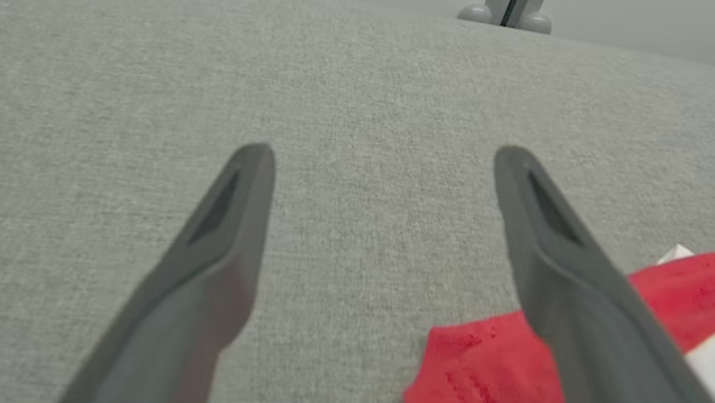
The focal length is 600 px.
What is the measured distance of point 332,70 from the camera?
28.0 cm

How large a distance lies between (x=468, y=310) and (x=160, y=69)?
0.17 metres

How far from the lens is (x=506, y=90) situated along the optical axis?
0.956 ft

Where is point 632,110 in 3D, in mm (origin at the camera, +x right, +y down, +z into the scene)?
(142, -46, 295)

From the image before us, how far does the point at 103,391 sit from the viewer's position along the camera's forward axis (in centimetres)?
6.8

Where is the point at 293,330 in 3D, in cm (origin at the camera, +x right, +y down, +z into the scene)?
(-1.8, 3.7, 17.9)

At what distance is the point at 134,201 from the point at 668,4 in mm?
690

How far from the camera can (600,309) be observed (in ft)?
0.24

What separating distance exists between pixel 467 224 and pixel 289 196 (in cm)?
6.5

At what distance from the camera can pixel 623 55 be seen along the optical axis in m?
0.34

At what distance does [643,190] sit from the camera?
0.814 ft

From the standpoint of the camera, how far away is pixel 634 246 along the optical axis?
225 mm

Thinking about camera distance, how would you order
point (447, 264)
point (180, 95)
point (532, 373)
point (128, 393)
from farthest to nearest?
point (180, 95), point (447, 264), point (532, 373), point (128, 393)

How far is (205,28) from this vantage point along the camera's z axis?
0.953 ft

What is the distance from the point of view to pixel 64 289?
0.18 meters

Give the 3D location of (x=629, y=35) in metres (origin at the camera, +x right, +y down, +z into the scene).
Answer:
(0.341, -0.206, 0.704)

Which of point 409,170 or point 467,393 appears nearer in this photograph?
point 467,393

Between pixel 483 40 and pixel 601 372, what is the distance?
284 mm

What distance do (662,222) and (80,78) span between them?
243 mm

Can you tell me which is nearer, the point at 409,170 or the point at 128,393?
the point at 128,393

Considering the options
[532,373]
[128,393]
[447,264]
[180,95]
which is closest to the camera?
[128,393]

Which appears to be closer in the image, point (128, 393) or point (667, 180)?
point (128, 393)

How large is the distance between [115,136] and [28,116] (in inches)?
1.29
